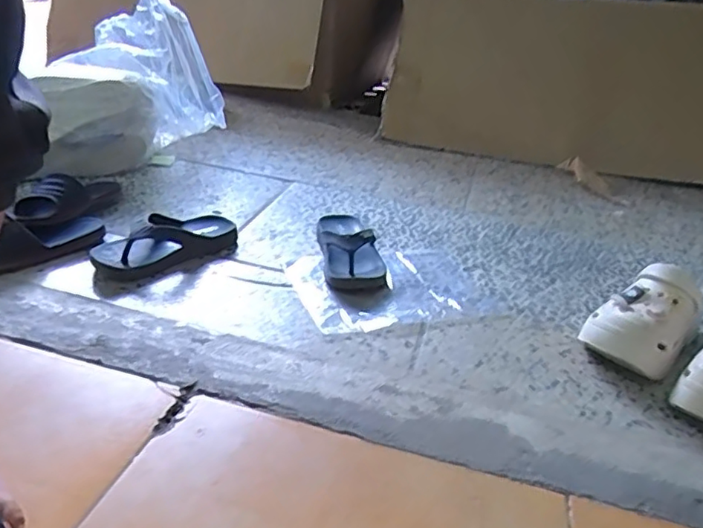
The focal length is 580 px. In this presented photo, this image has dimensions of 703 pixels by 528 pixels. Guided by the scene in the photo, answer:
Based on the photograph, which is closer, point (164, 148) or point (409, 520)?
point (409, 520)

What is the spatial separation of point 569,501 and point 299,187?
840 millimetres

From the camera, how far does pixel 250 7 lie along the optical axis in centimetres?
179.9

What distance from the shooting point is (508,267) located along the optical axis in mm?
1032

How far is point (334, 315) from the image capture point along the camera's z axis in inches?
32.43

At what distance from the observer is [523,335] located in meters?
0.844

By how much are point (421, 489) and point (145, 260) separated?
543mm

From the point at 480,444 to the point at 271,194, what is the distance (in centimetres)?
73.6

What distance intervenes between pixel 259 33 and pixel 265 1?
95mm

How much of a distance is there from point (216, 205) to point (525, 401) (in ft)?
2.256

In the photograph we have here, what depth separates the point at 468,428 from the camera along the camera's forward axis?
64.9cm

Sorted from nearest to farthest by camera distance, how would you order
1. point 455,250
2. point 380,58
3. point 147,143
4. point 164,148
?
point 455,250 → point 147,143 → point 164,148 → point 380,58

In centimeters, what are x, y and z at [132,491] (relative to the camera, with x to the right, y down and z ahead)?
(-19.2, 19.9, 51.2)

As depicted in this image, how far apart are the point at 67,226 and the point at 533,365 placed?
72.3 cm

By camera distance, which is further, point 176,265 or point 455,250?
point 455,250

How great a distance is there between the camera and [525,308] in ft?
2.996

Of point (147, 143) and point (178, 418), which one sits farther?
point (147, 143)

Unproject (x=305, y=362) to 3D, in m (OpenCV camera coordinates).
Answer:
(-0.057, 0.121, 0.717)

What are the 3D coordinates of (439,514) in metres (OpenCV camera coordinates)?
(0.078, 0.222, 0.517)

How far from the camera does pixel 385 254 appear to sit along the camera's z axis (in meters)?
1.009

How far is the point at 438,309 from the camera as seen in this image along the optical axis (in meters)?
0.865

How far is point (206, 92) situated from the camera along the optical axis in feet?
4.104

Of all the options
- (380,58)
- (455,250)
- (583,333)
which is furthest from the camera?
(380,58)
